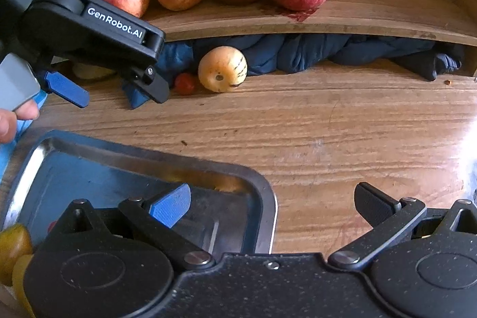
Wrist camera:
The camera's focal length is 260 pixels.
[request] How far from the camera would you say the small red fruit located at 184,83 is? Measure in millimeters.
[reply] 265
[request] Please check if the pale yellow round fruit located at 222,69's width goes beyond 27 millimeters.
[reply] Yes.
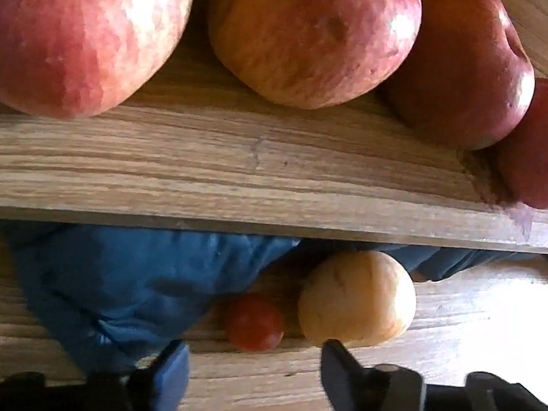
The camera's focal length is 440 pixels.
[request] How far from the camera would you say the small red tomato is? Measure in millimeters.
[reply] 176
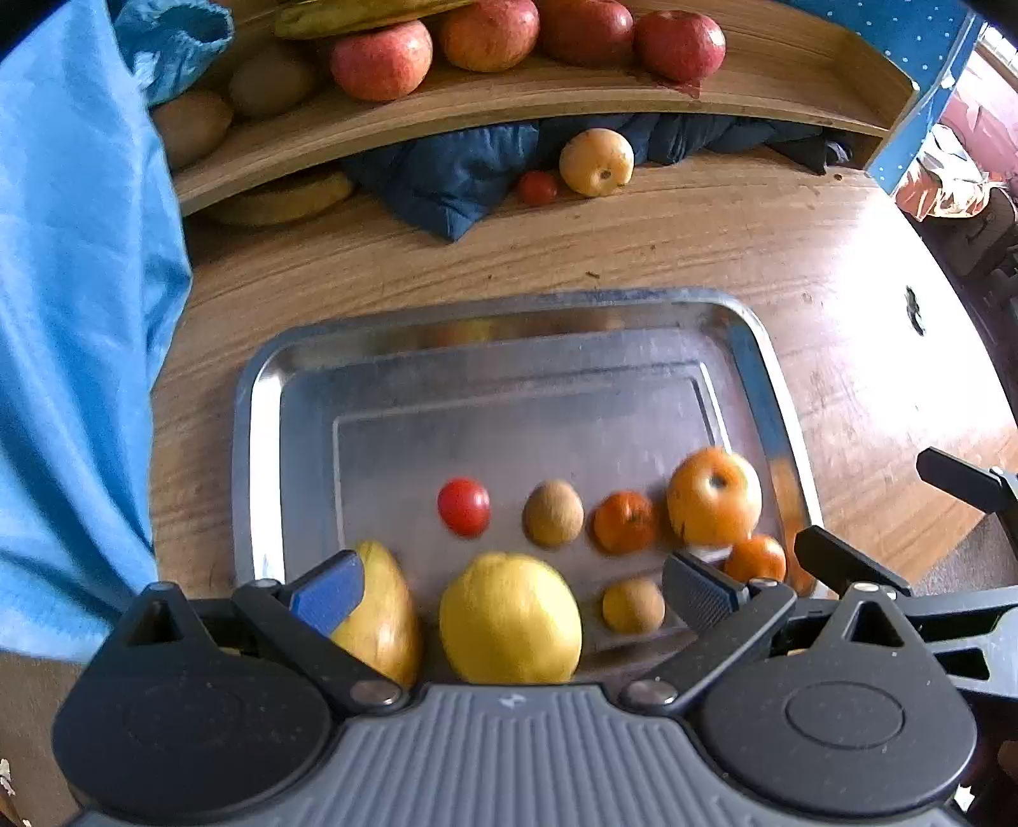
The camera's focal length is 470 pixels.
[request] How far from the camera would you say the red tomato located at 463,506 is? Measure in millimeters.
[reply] 207
